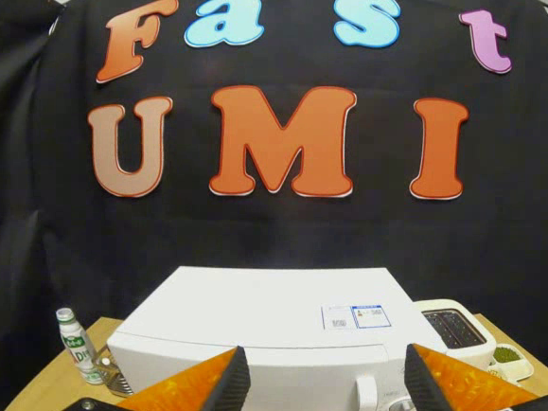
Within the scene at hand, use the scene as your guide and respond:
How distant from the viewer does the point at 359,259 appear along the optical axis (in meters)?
0.746

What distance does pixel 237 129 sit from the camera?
0.723 metres

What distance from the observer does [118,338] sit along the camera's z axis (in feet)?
0.986

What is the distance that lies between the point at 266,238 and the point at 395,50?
64.9cm

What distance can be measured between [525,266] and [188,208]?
0.984m

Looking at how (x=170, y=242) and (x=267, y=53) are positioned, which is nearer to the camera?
(x=267, y=53)

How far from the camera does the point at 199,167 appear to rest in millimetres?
746

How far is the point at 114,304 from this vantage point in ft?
2.781

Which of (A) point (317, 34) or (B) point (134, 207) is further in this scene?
(B) point (134, 207)

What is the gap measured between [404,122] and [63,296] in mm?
1214

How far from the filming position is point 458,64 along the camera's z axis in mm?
653

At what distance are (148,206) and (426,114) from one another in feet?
2.504

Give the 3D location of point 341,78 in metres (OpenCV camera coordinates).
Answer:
(0.152, -0.361, 0.688)

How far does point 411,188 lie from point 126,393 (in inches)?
32.07

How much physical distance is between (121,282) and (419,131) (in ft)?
3.141

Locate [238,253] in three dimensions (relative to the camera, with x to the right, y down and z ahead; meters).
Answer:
(-0.090, 0.136, 0.770)

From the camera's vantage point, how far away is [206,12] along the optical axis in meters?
0.691

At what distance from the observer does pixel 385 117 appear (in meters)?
0.692

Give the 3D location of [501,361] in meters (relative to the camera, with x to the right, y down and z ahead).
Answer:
(0.442, 0.357, 0.418)

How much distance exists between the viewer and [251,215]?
0.753 meters
